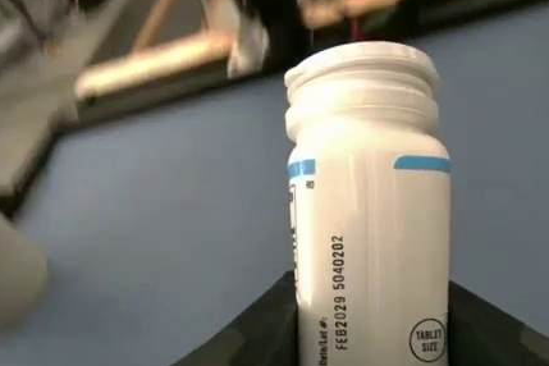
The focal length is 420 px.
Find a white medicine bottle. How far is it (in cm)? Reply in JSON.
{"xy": [369, 228], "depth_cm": 8.2}
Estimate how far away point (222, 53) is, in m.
0.593
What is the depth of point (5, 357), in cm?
36.7
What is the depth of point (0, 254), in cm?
37.2
